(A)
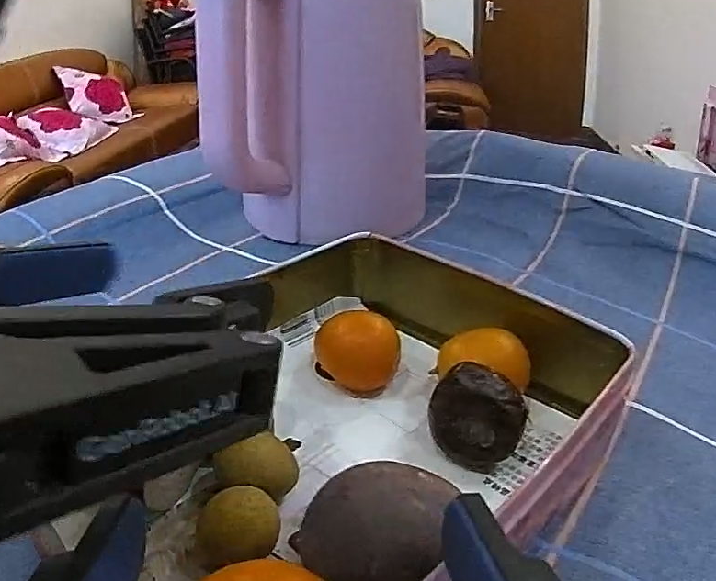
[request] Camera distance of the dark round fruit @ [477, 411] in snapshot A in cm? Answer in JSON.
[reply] {"value_cm": 19.1}
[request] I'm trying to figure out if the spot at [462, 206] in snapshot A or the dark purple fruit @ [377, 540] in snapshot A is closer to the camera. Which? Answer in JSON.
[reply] {"value": "dark purple fruit @ [377, 540] in snapshot A"}
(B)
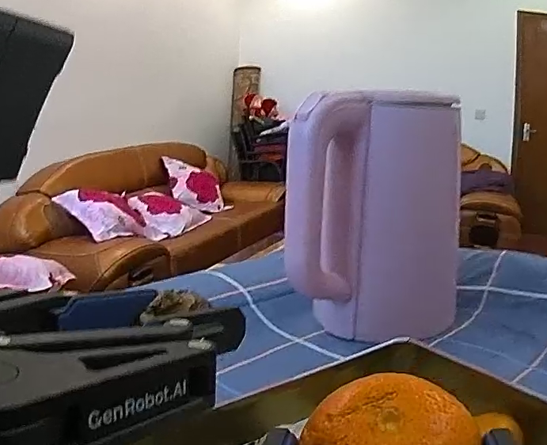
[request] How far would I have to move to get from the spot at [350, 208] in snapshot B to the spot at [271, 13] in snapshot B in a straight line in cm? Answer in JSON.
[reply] {"value_cm": 456.7}
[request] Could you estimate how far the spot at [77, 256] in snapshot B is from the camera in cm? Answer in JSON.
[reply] {"value_cm": 194.3}
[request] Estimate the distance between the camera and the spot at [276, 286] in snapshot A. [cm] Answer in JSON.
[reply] {"value_cm": 25.0}
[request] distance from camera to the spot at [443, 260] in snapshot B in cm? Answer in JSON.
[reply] {"value_cm": 39.9}
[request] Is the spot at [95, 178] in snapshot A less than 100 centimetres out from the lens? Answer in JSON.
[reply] {"value": false}
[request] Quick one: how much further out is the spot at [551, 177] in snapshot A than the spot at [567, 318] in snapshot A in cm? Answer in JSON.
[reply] {"value_cm": 18.0}
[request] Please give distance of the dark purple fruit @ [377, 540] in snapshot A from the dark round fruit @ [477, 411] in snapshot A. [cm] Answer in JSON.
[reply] {"value_cm": 7.6}
